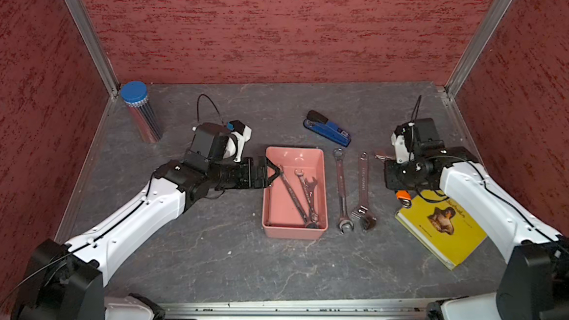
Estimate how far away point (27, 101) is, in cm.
82.9
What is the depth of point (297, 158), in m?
1.038
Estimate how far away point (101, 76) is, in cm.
119.8
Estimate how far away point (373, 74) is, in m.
1.233
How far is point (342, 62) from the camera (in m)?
1.199
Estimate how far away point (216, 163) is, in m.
0.703
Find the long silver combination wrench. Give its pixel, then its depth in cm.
(343, 218), 95.0 cm
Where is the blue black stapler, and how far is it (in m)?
(315, 121), 1.107 m
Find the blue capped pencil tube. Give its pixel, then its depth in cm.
(135, 94), 93.5 cm
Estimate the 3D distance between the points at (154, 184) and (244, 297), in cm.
40.5
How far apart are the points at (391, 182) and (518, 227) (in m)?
0.326
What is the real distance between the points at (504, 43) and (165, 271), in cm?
110.4
